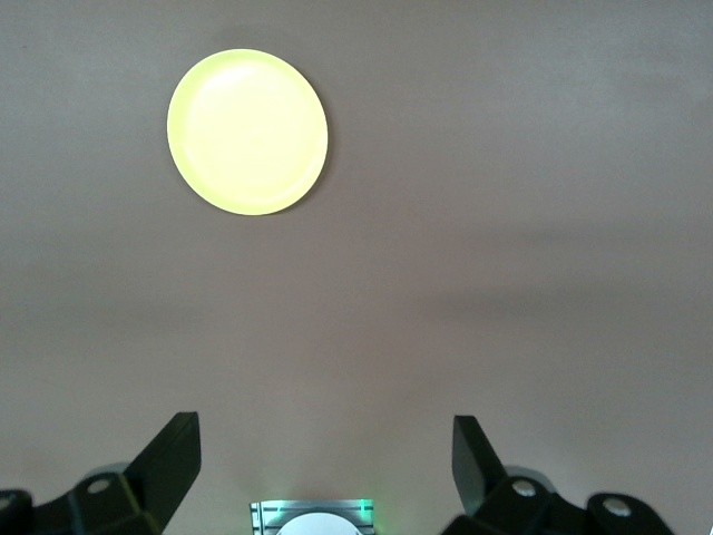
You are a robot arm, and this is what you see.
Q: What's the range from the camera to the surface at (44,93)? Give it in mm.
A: 493
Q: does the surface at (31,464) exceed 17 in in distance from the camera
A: yes
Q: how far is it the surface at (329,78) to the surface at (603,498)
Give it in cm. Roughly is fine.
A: 49
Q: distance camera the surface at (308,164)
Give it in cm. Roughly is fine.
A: 52
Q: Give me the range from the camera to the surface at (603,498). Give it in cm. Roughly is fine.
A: 10
